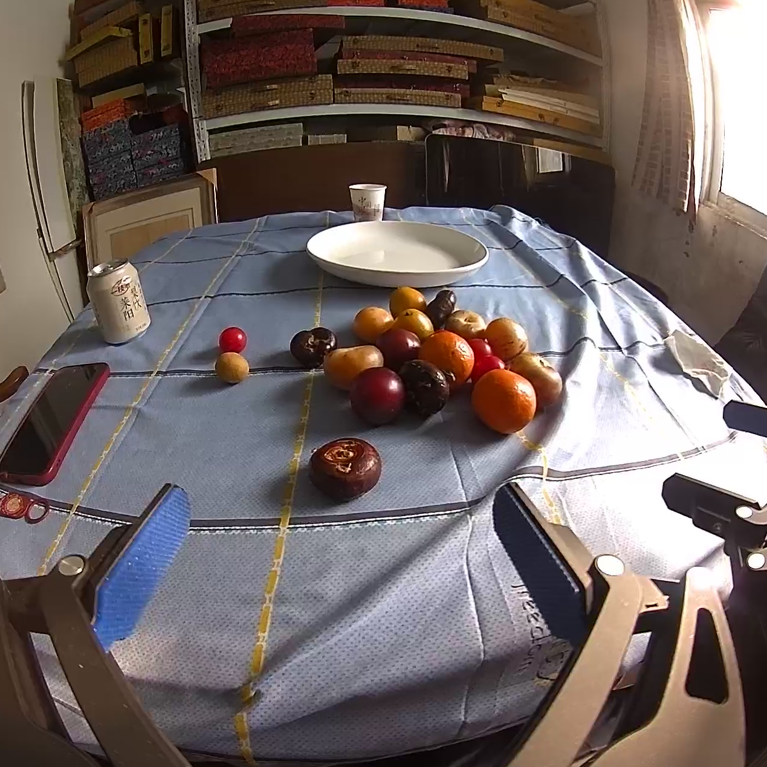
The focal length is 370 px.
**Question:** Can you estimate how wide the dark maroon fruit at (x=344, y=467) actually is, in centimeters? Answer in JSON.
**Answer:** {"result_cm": 4.0}

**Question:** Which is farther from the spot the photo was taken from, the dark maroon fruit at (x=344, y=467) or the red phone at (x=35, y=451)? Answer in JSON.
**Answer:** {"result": "red phone"}

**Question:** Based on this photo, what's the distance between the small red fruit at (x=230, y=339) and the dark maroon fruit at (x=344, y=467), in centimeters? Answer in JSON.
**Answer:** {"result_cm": 19.9}

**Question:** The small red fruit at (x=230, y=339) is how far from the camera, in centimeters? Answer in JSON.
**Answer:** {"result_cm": 34.2}

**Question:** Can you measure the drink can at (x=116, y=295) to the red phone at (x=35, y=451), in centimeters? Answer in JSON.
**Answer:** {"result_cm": 19.3}

